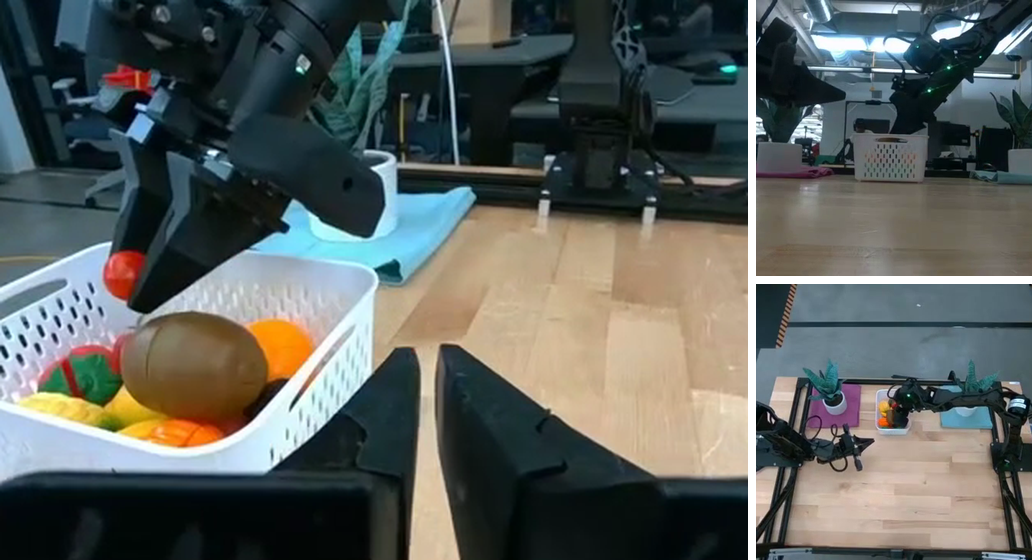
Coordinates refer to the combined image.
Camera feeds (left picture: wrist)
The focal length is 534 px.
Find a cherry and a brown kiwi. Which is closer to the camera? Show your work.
Cherry: pixel (125, 274), depth ≈ 24.8 cm
Brown kiwi: pixel (191, 367), depth ≈ 21.9 cm
Depths: 21.9 < 24.8
Closer: brown kiwi
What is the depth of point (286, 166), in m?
0.204
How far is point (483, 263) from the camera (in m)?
0.480
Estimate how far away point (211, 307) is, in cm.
32.8
